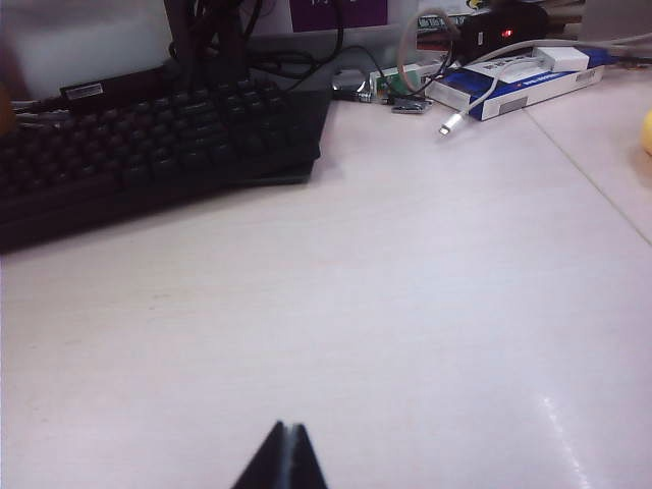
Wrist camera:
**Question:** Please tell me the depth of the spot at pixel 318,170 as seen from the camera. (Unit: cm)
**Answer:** It's roughly 43.6 centimeters from the lens.

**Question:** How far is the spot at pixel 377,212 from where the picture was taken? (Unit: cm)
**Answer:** It's 37.3 centimeters away.

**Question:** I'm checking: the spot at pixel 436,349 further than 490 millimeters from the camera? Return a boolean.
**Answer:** False

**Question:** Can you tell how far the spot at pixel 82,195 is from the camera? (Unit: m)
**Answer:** It's roughly 0.362 meters from the lens.

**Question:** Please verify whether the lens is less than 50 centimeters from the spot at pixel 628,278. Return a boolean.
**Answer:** True

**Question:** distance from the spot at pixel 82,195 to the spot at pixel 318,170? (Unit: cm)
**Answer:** approx 19.8 centimeters

